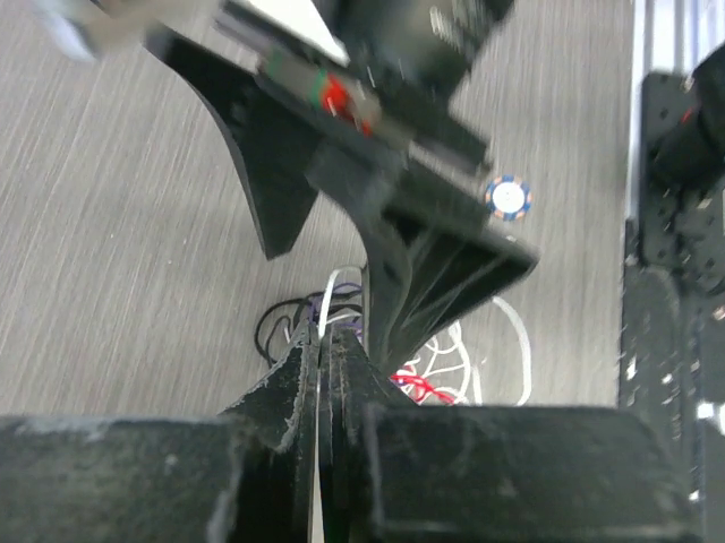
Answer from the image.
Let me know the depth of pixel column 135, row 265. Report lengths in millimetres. 406 millimetres
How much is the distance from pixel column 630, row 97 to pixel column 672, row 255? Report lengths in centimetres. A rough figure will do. 16 centimetres
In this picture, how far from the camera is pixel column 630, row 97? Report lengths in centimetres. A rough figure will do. 48 centimetres
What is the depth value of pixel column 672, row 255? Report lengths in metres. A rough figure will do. 0.43 metres
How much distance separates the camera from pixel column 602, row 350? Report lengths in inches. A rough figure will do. 16 inches
